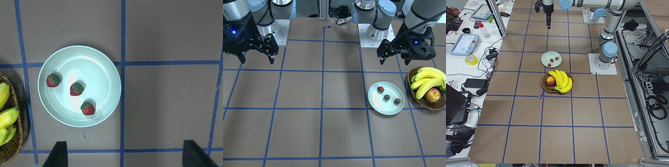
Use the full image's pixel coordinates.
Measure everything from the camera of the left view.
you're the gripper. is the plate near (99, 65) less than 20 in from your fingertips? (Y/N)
Y

